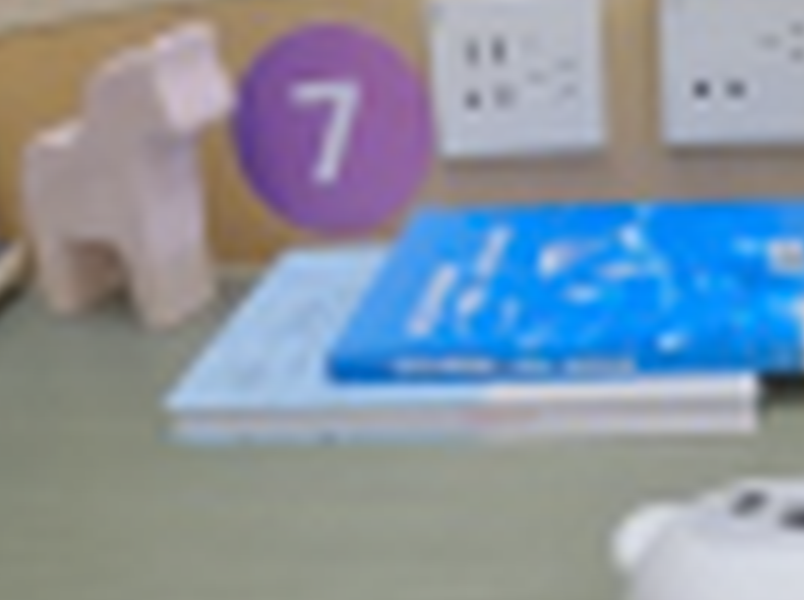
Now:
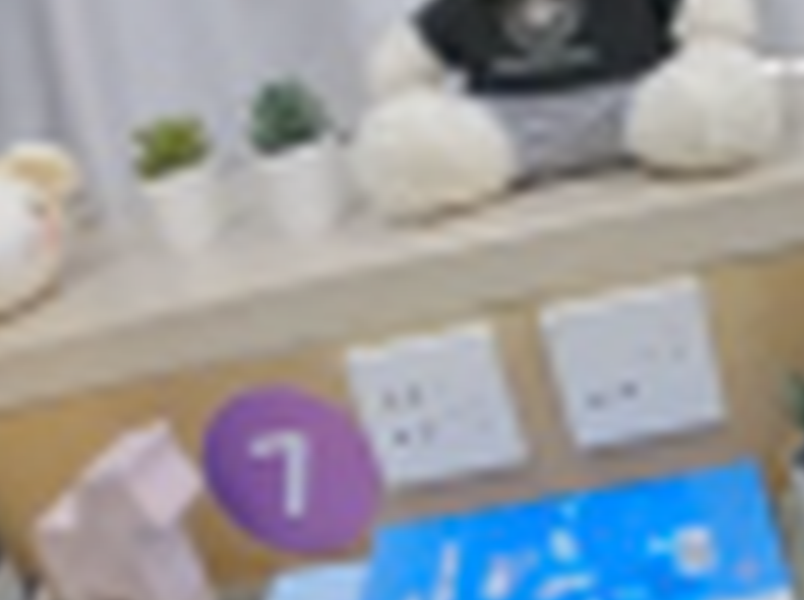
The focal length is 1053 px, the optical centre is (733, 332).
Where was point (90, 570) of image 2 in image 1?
[76, 205]
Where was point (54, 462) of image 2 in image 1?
[70, 83]
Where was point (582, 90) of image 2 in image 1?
out of view
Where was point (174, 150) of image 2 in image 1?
out of view
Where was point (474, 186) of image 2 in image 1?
out of view
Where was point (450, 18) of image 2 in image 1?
out of view
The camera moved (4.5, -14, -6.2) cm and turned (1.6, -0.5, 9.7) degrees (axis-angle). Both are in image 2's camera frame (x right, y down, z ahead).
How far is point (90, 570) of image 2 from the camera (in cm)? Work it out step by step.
In image 1: (76, 205)
Lens distortion: too large to triangulate
Depth ≈ 53.3 cm
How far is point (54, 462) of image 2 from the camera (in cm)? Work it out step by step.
In image 1: (70, 83)
Lens distortion: too large to triangulate
Depth ≈ 57.0 cm
